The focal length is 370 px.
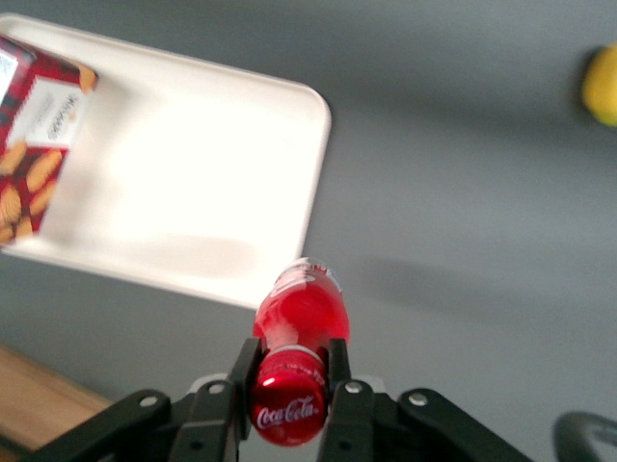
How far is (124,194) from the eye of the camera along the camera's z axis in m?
0.436

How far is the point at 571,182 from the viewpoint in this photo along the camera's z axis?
1.405 feet

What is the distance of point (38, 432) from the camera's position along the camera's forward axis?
1.409 ft

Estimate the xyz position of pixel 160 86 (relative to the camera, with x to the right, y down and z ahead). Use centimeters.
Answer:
(-17.0, -16.3, 41.1)

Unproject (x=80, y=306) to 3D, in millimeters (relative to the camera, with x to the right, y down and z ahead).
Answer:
(-295, 95, 467)

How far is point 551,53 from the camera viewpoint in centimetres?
40.1

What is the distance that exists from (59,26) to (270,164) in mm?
271

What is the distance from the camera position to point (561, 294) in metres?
0.457

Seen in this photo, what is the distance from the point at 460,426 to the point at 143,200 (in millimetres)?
429

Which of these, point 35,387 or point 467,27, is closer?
point 467,27

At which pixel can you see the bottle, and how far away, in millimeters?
(300,322), 161 millimeters

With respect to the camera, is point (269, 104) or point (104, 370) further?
point (104, 370)

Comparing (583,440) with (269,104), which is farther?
(583,440)

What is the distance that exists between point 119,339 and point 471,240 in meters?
0.460

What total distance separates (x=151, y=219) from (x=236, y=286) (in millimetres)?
129

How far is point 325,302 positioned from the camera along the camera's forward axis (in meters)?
0.177

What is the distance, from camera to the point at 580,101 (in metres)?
0.411

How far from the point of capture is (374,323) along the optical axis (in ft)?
1.533
